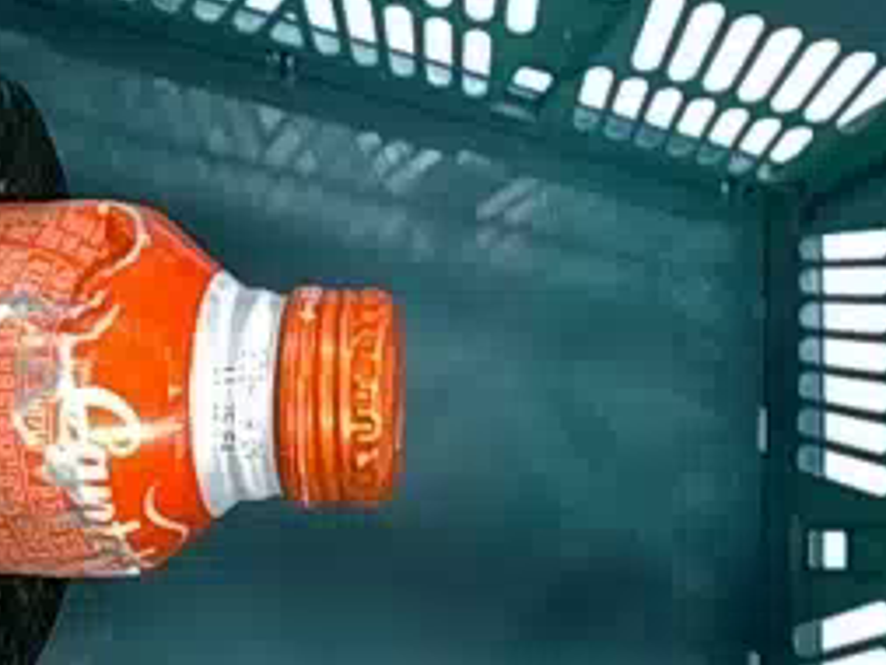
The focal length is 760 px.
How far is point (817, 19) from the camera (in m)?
0.211
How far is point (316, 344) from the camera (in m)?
0.138
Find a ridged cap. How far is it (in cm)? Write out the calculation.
Pixel: (344, 393)
Opposite edges: (339, 288), (339, 505)
Size in pixels = 505 - 288 = 217 px
Actual size: about 4.1 cm
Depth = focal length * actual size / size in pixels = 760 * 4.1 / 217 = 14.4 cm
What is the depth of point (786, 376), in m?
0.284
